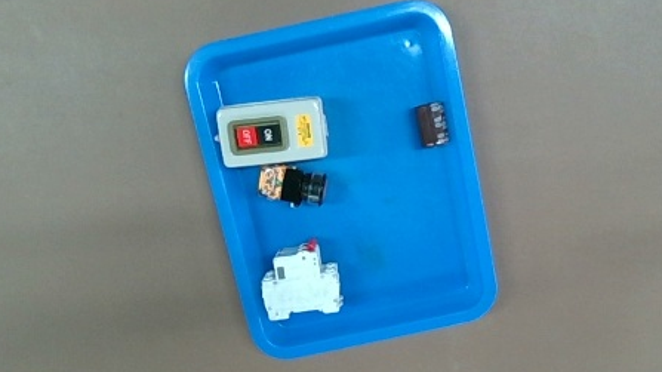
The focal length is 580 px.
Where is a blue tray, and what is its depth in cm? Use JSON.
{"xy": [399, 220], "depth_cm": 61.4}
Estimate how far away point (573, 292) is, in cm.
63.5
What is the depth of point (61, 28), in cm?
57.1
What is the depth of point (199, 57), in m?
0.554
